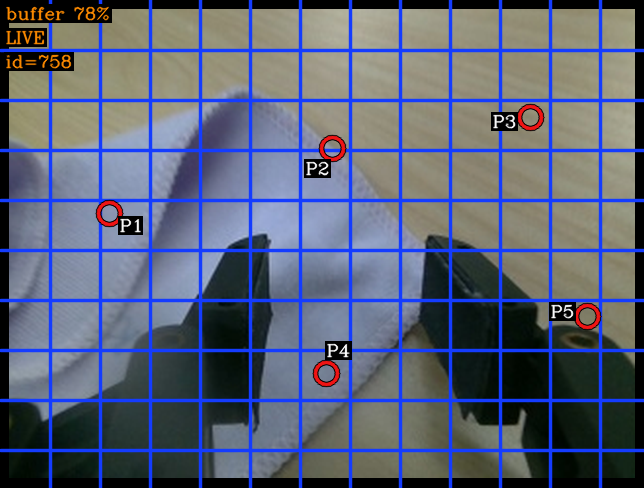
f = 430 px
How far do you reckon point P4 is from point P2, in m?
Point P2 lies at a distance from point P4 of about 0.075 meters.
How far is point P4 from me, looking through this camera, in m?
The distance between the lens and point P4 is 0.107 meters.
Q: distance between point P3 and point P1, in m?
A string stretched from point P3 to point P1 would measure 0.144 meters.
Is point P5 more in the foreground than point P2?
Yes
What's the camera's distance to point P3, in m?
From where the picture was taken, point P3 is about 0.142 meters away.
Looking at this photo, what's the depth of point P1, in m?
The depth at point P1 is 0.141 meters.
